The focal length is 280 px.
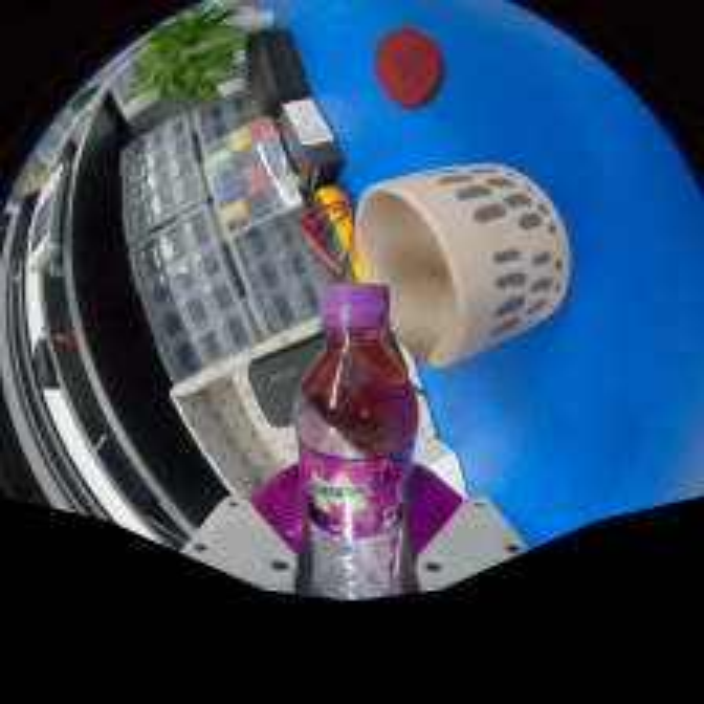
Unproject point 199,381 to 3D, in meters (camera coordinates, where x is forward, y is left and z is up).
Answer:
(0.330, 0.207, -0.042)

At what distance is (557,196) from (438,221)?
0.09 m

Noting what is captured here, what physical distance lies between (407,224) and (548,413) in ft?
0.58

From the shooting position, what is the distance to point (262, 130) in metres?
0.32

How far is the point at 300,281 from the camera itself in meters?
0.44

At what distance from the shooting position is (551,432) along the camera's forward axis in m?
0.17

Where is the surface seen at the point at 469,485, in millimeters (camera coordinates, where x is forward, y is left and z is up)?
(384, -192, -221)

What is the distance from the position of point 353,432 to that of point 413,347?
0.259 feet

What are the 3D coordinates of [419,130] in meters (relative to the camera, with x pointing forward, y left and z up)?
(0.163, -0.054, 0.179)

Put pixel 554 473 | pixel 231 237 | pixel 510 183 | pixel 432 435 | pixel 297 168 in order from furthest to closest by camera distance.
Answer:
pixel 432 435
pixel 231 237
pixel 297 168
pixel 554 473
pixel 510 183

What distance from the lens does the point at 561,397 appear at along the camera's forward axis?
155 mm

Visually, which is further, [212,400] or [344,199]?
[212,400]

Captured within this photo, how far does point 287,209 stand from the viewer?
14.24 inches

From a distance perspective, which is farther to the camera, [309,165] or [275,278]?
[275,278]

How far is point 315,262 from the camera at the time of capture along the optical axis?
0.44 meters

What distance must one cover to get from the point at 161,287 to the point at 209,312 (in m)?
0.10

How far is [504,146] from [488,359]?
0.598 ft

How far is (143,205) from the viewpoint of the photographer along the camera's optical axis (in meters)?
0.33

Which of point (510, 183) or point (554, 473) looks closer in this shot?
point (510, 183)

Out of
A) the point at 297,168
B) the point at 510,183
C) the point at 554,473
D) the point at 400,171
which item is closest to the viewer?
the point at 510,183

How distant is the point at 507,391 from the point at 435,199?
0.635 ft

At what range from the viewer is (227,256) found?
0.40m

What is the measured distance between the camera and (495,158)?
12.1 cm
